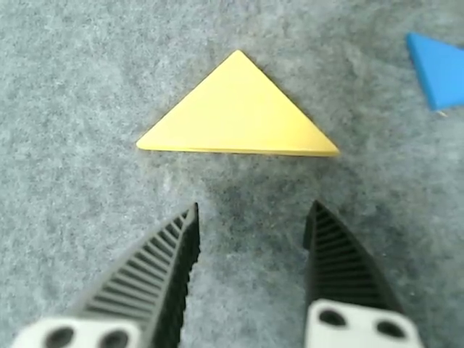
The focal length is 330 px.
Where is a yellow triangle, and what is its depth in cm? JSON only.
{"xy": [235, 113], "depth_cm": 13.6}
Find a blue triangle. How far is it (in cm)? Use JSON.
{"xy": [438, 66], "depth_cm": 11.8}
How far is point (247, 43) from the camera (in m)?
0.145
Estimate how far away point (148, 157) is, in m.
0.150
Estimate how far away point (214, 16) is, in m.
0.151
